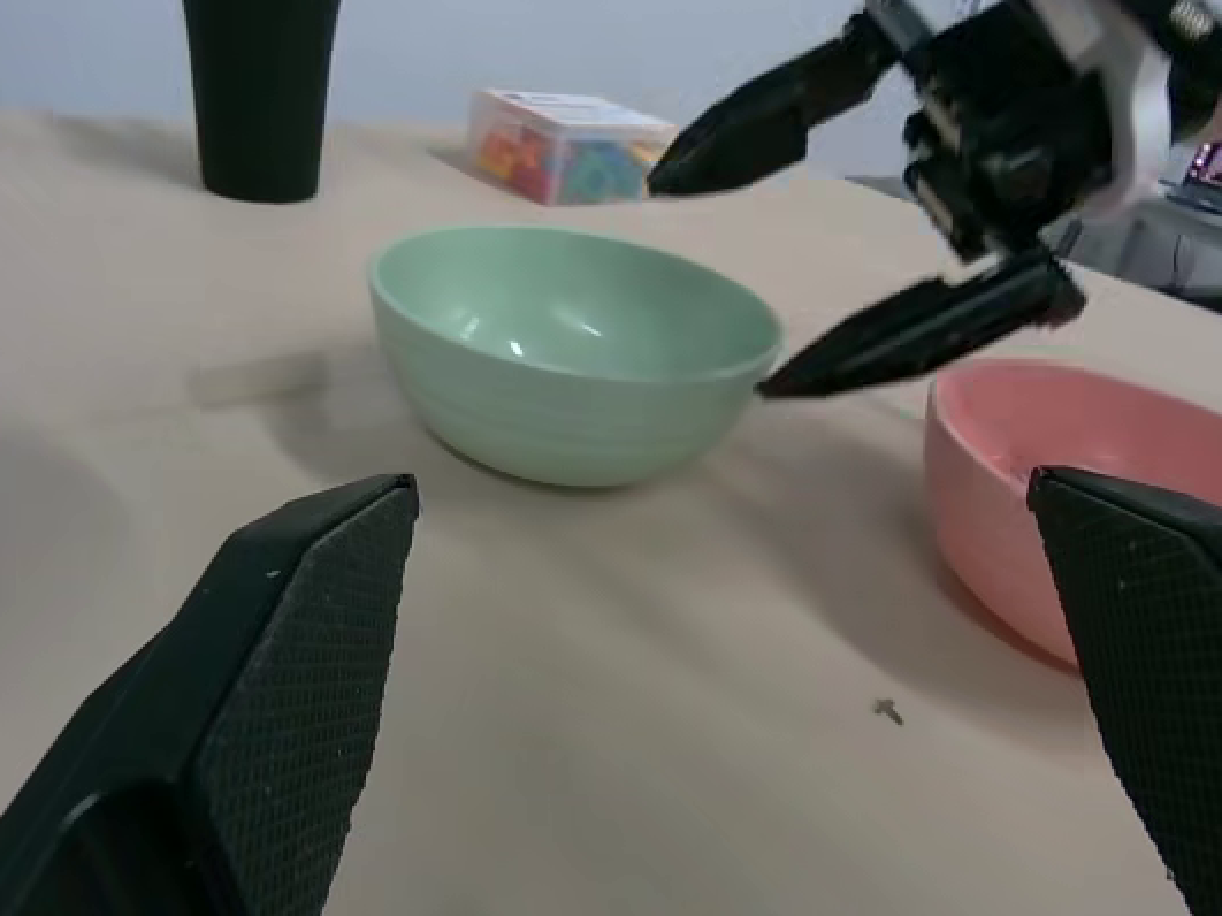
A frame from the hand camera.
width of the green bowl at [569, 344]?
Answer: Around 11.3 centimetres.
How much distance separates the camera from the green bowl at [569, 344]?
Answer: Around 36.4 centimetres.
